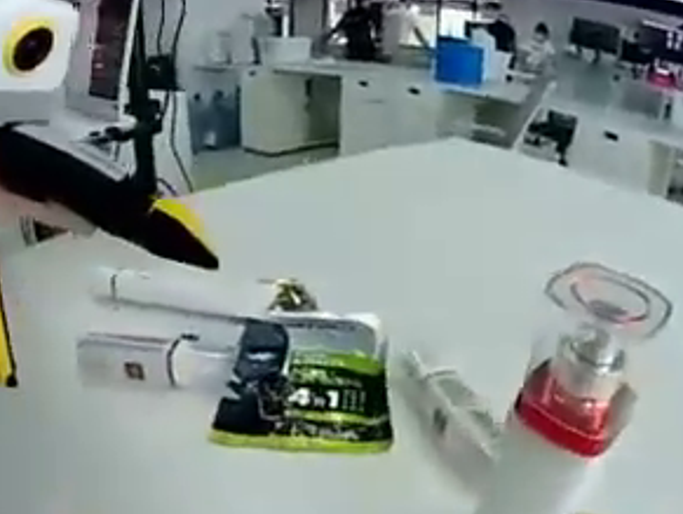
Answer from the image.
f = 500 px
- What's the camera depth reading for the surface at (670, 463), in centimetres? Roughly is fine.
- 27 cm
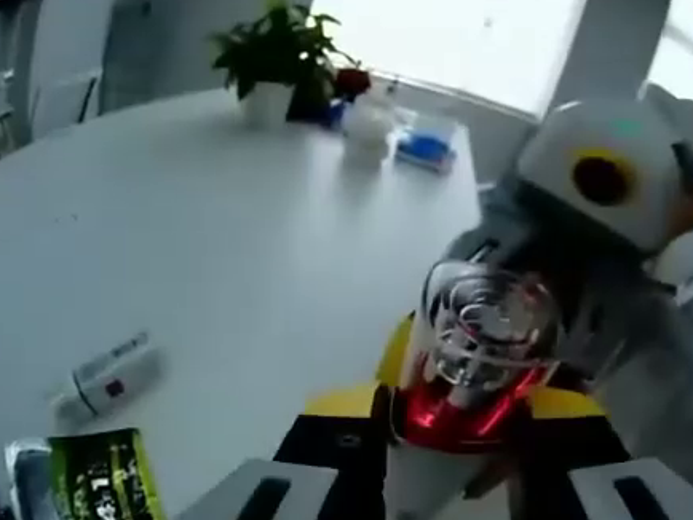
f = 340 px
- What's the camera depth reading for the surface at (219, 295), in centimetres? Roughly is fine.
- 33 cm
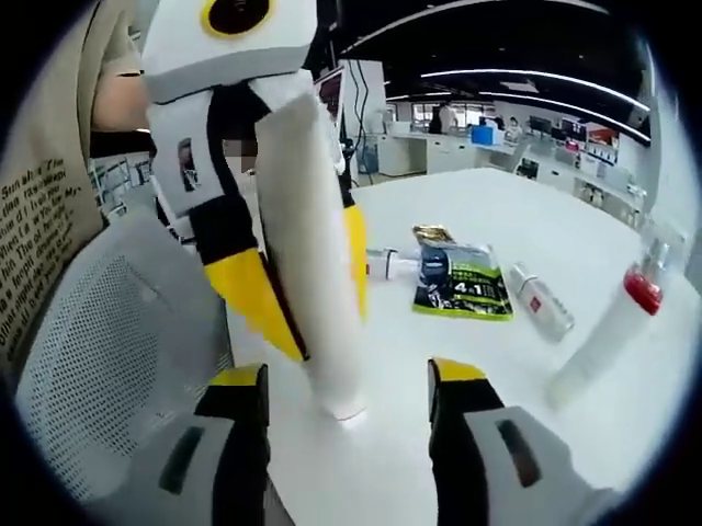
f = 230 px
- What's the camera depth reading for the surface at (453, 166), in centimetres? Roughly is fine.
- 245 cm
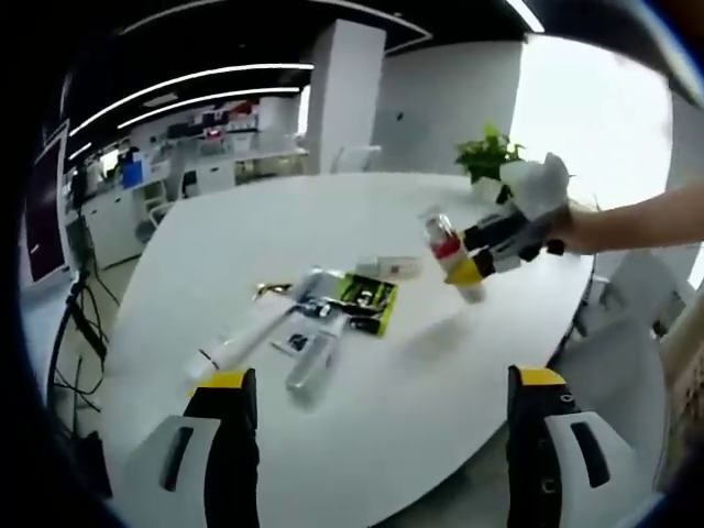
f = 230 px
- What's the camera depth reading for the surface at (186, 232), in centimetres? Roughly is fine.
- 50 cm
